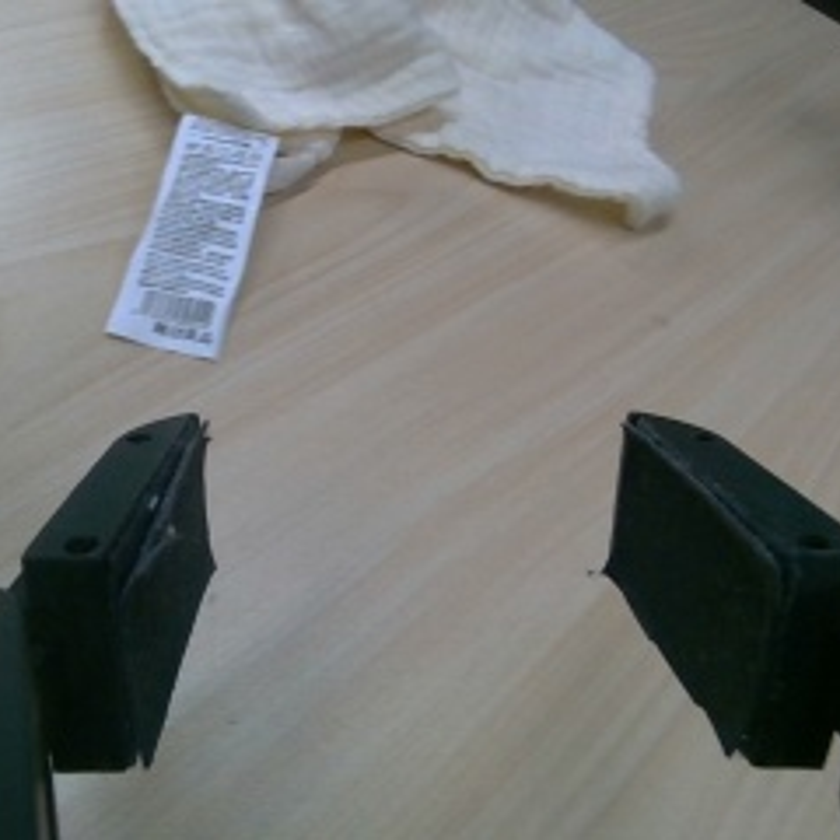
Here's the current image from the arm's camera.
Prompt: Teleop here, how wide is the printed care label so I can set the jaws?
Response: Approx. 27 mm

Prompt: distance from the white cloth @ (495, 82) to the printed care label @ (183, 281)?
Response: Approx. 188 mm

